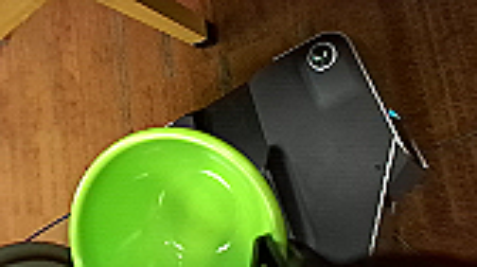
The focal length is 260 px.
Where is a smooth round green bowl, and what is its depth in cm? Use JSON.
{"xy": [174, 208], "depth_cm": 16.7}
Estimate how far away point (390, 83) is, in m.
0.67
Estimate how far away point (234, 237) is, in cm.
15.6
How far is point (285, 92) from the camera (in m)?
0.54
